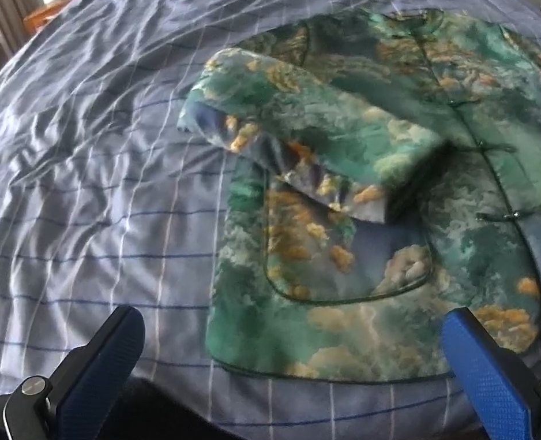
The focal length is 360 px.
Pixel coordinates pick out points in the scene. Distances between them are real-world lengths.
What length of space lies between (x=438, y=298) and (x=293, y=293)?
0.113 metres

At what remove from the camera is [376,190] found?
0.275m

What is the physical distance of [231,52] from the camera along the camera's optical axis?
446mm

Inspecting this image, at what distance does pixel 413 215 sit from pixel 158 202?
251mm

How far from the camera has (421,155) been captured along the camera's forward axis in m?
0.294

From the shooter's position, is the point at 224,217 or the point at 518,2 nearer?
the point at 224,217

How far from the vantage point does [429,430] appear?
0.784ft

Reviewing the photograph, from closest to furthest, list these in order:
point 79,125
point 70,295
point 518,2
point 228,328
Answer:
point 228,328 → point 70,295 → point 79,125 → point 518,2

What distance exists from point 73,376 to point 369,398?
234 millimetres

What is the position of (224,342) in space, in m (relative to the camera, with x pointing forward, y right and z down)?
(0.249, -0.035, 0.089)

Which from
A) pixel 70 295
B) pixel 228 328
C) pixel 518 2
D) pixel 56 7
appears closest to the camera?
pixel 228 328

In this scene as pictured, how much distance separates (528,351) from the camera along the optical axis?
0.232 metres

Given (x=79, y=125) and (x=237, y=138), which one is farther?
(x=79, y=125)

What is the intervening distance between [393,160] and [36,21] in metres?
2.057

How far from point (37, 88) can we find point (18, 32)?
5.536 ft

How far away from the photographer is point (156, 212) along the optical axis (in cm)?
35.2

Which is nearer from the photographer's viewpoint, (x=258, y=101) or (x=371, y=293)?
(x=371, y=293)

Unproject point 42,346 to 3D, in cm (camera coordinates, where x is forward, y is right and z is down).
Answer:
(27.4, -21.8, 12.1)

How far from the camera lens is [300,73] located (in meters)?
0.399

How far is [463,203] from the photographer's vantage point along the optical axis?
0.286 meters

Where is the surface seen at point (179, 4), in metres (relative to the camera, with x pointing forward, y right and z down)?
(0.731, -0.230, -0.518)

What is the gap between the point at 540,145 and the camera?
319 millimetres

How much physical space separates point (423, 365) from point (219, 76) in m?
0.357
